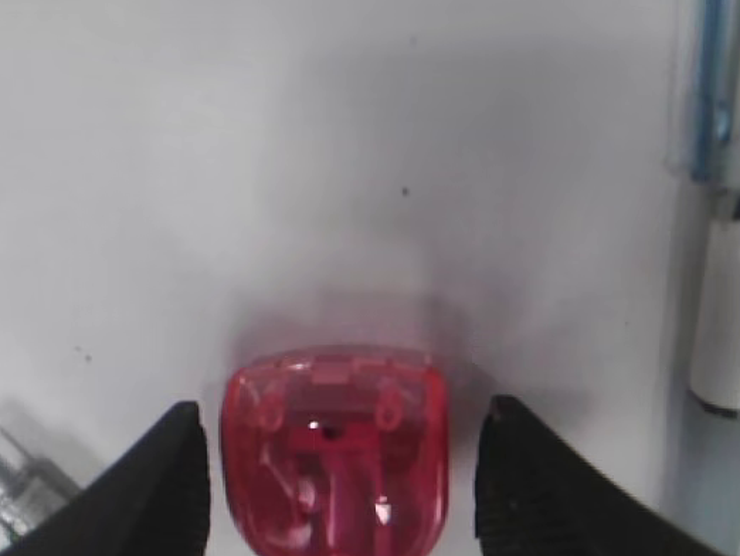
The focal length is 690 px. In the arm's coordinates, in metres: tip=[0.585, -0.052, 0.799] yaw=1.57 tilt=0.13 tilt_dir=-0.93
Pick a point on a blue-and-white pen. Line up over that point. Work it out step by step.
Blue-and-white pen: pixel (732, 241)
Spot straight below the gripper: (337, 418)
Error right in the picture ≈ 0.056 m
Error up in the picture ≈ 0.037 m
Picture right, in the arm's axes = (cos(yaw), sin(yaw)) = (cos(1.57), sin(1.57)) = (0.001, 1.000)
Picture up, in the arm's axes = (-sin(yaw), cos(yaw)) = (-1.000, 0.001)
Move = error right × picture right + error up × picture up = 0.056 × (0.001, 1.000) + 0.037 × (-1.000, 0.001) = (-0.037, 0.056) m
New position = tip + move = (0.585, -0.052) + (-0.037, 0.056) = (0.548, 0.004) m
Distance to move = √((-0.037)² + 0.056²) = 0.067 m
Lined up already (within 0.02 m)? 0.067 ≥ 0.02, so no
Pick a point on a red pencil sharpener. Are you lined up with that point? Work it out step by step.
Red pencil sharpener: pixel (336, 481)
Spot straight below the gripper: (337, 418)
Error right in the picture ≈ 0.001 m
Error up in the picture ≈ -0.002 m
Picture right, in the arm's axes = (cos(yaw), sin(yaw)) = (cos(1.57), sin(1.57)) = (0.001, 1.000)
Picture up, in the arm's axes = (-sin(yaw), cos(yaw)) = (-1.000, 0.001)
Move = error right × picture right + error up × picture up = 0.001 × (0.001, 1.000) + (-0.002) × (-1.000, 0.001) = (0.002, 0.001) m
New position = tip + move = (0.585, -0.052) + (0.002, 0.001) = (0.587, -0.051) m
Distance to move = √(0.002² + 0.001²) = 0.002 m
Lined up (within 0.02 m)? 0.002 < 0.02, so yes
